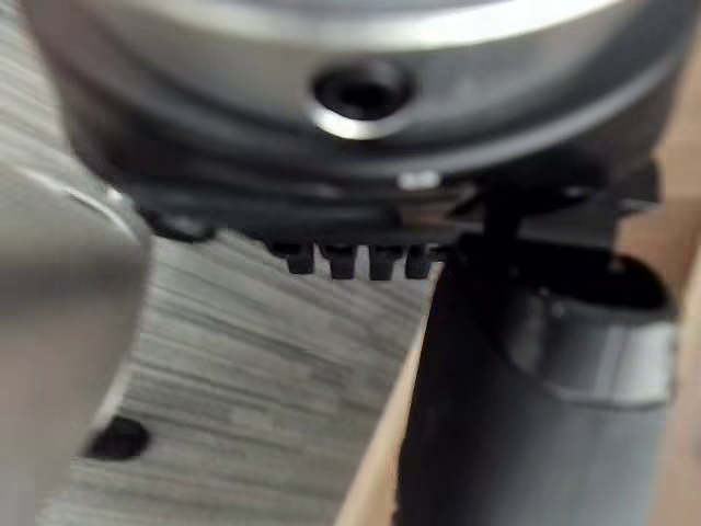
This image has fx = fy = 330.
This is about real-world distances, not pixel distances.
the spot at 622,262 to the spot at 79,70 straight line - 3.2 inches
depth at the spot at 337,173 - 2.0 inches
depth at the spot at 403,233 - 2.9 inches
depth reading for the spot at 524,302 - 1.8 inches
